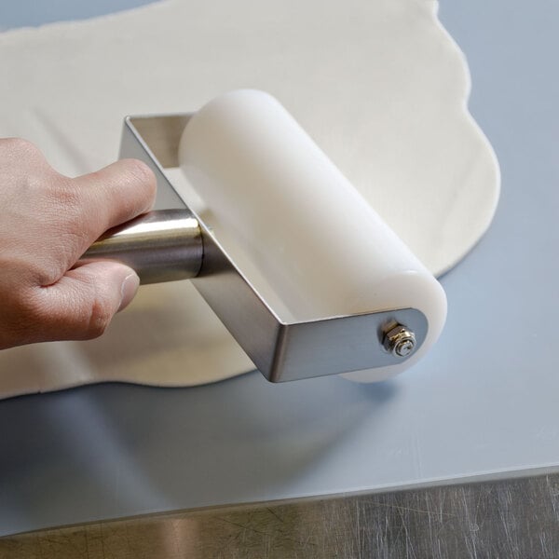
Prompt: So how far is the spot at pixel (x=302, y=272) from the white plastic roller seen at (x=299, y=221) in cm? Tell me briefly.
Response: About 2.1 centimeters, straight-line.

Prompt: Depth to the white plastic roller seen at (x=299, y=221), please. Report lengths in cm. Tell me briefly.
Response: 54.8 centimeters or so.

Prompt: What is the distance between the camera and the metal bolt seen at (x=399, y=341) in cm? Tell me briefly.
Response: Estimated at 53.2 centimeters.

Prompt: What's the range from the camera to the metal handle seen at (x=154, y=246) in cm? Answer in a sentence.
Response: I'd estimate 55.5 centimeters.

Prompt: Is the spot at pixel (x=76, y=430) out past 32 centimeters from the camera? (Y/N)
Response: Y

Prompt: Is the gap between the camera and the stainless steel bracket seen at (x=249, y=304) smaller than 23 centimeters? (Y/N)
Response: N

